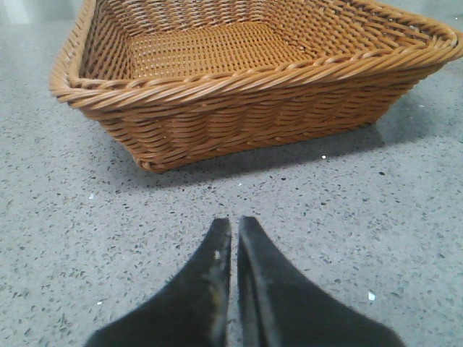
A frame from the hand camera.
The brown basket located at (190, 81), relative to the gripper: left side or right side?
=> left
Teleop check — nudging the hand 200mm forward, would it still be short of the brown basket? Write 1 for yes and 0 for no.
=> 0
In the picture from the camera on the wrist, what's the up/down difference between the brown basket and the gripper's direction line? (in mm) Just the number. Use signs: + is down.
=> -46
